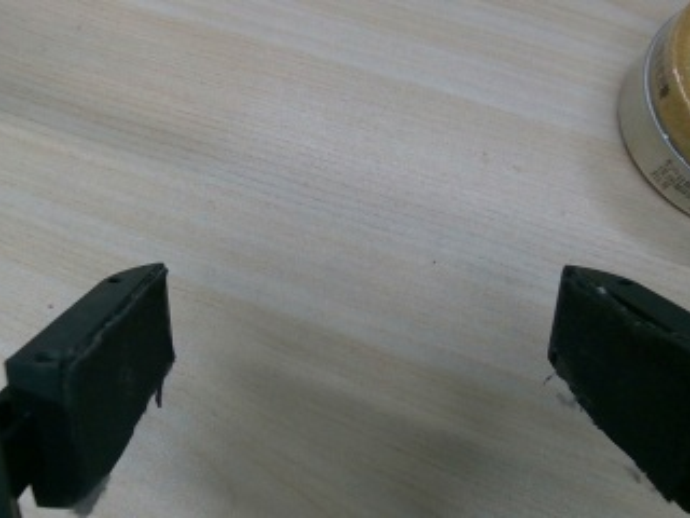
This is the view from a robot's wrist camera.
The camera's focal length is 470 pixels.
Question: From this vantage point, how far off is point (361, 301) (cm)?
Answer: 12.9

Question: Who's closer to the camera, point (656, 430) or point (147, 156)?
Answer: point (656, 430)

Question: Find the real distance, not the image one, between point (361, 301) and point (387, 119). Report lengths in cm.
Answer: 5.7

